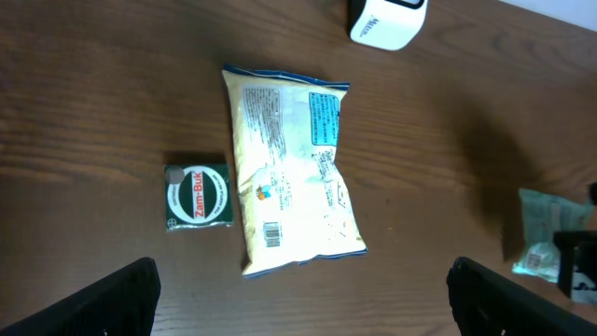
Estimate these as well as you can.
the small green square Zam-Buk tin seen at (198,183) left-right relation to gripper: left
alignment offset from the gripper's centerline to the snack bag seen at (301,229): 0.001 m to the right and 0.117 m down
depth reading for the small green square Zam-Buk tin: 0.295 m
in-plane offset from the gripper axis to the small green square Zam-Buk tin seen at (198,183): 0.100 m to the left and 0.071 m down
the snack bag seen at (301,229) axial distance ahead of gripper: 0.177 m
